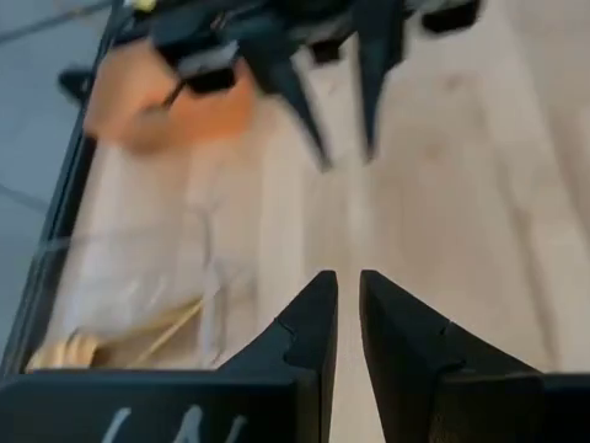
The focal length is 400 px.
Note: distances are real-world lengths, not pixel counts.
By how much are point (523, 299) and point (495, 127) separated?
0.542ft

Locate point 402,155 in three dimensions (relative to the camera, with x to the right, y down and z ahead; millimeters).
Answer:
(106, -65, 389)

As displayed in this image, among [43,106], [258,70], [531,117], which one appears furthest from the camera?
[43,106]

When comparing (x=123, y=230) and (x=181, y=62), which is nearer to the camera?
(x=181, y=62)

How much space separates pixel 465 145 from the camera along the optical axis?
14.58 inches

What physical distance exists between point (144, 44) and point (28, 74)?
94.73 inches

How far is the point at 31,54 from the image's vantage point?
8.101ft

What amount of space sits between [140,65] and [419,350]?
56.7 cm

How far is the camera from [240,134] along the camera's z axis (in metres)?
0.474

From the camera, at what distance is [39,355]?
15.56 inches

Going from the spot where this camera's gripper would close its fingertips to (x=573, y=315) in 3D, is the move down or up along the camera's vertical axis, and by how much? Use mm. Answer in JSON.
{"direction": "down", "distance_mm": 49}

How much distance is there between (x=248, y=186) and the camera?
1.434 ft

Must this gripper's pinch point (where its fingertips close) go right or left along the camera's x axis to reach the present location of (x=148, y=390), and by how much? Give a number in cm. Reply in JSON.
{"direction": "left", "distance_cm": 2.7}

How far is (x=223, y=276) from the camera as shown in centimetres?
40.0

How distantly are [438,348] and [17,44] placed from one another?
3279 millimetres

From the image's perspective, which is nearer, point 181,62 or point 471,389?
point 471,389

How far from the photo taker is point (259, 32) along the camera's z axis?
200 millimetres

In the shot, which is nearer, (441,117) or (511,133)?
(511,133)

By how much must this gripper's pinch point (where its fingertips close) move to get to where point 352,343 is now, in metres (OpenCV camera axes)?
(0.033, 0.082, 0.220)

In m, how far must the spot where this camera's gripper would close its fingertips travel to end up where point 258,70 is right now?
0.157

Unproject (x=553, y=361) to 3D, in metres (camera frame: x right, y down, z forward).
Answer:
(0.186, 0.100, 0.275)

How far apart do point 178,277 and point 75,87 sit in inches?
14.86

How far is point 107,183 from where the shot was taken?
513 millimetres

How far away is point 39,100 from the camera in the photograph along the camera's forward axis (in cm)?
223.3

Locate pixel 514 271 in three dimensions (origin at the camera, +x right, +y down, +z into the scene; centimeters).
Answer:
(17.6, 4.0, 30.9)

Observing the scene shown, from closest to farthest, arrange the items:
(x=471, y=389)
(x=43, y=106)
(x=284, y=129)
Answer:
(x=471, y=389) → (x=284, y=129) → (x=43, y=106)

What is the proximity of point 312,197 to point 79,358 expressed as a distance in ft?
0.898
